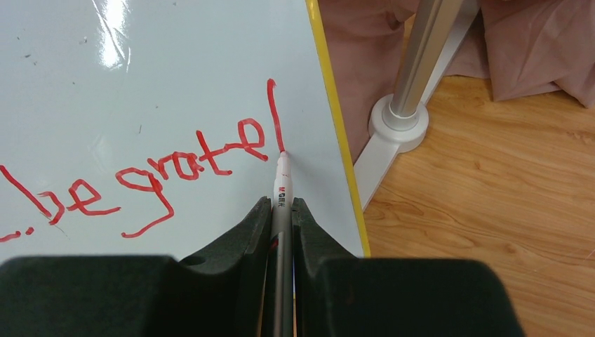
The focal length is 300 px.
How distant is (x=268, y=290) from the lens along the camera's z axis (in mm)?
100

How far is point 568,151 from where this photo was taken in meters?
0.298

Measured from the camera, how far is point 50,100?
6.03 inches

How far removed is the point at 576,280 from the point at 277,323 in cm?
30.8

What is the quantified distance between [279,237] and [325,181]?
3.48 inches

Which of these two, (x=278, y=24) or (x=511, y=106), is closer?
(x=278, y=24)

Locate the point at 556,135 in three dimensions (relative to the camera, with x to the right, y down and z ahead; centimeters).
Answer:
(26.8, -3.3, 30.6)

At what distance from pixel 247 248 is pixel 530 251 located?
0.984 ft

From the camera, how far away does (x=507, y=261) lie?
0.891 ft

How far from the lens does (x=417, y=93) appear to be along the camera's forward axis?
24.7cm

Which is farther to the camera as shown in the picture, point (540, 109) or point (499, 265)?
point (540, 109)

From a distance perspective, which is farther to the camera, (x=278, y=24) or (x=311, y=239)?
(x=278, y=24)

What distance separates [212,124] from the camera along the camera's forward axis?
17.2 centimetres

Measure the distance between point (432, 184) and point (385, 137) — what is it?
0.068m

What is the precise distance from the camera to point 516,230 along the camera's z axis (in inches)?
11.01

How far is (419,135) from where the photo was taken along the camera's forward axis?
29.7 cm

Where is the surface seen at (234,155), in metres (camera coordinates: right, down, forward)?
(-0.037, -0.007, 0.184)

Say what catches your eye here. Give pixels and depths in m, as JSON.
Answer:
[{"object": "rack post", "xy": [421, 56], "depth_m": 0.204}]
